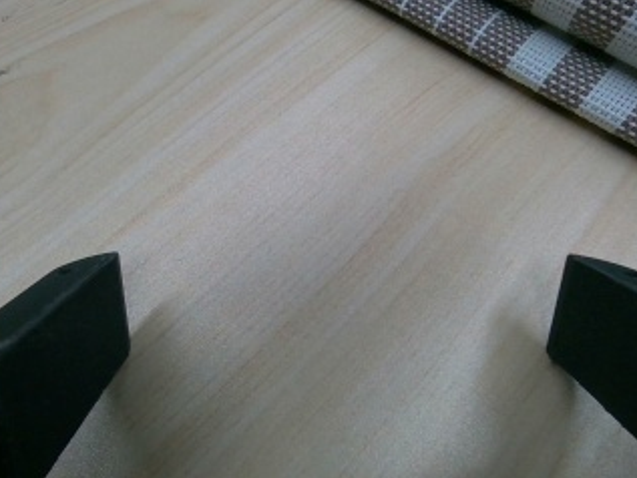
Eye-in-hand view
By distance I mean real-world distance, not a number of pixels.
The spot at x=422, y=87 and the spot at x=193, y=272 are 8.9 cm apart.
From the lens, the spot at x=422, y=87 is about 13.6 cm away.
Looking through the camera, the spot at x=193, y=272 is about 10.5 cm away.
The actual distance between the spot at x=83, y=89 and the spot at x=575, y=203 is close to 14.6 cm.
